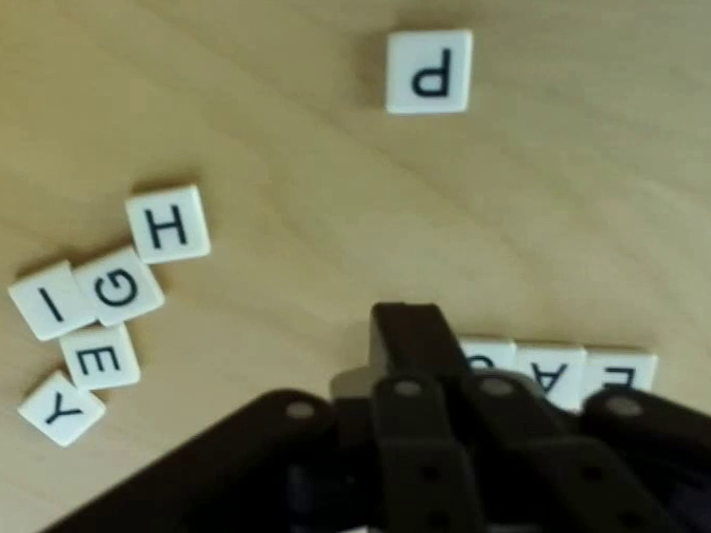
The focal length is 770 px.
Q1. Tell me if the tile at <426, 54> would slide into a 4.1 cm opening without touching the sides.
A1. yep

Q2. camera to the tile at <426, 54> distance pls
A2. About 17.9 cm.

